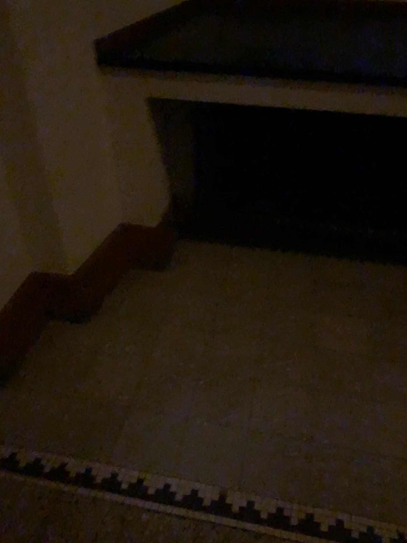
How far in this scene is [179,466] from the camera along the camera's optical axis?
54.9 inches

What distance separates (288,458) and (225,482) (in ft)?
0.69

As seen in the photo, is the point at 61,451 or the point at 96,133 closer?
the point at 61,451

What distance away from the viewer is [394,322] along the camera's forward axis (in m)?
1.88

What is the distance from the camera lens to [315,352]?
174 centimetres

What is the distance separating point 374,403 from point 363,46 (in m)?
1.64

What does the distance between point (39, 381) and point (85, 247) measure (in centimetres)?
52

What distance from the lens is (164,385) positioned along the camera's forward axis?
162cm

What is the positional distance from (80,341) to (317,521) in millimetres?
1018

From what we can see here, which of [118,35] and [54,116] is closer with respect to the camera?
[54,116]

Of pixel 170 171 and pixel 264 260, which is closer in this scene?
pixel 170 171

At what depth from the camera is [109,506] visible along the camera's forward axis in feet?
4.28

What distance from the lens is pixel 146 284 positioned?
2041 mm

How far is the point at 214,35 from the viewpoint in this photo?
2385 millimetres

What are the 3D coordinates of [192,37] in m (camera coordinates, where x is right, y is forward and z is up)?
(-0.05, 2.19, 1.11)

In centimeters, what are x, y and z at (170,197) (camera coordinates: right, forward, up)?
(-15, 211, 34)

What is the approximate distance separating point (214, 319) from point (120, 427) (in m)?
0.58

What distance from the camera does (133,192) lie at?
1.95 m

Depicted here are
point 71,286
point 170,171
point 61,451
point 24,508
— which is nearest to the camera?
point 24,508

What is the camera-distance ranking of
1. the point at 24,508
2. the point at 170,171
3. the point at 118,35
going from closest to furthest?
the point at 24,508 → the point at 118,35 → the point at 170,171

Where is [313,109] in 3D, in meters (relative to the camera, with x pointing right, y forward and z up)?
(0.38, 1.62, 0.57)

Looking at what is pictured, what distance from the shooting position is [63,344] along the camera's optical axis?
177 cm

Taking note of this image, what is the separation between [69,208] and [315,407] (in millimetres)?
1091
